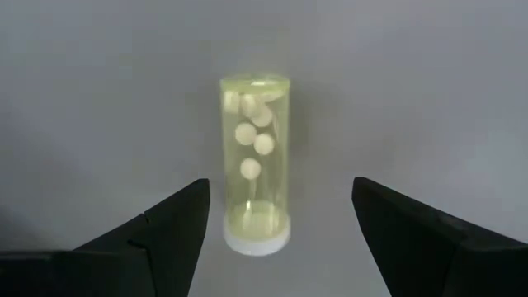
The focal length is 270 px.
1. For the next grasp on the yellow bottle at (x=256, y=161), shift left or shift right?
Left.
